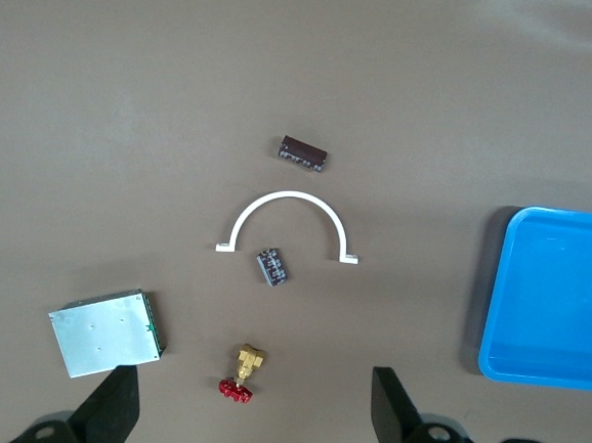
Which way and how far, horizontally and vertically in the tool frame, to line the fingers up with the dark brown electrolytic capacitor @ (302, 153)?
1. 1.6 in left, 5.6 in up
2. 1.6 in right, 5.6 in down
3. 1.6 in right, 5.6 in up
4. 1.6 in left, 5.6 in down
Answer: 3. 1.6 in right, 5.6 in up
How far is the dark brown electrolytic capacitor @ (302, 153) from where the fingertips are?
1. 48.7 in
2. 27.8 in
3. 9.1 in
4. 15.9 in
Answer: 4. 15.9 in
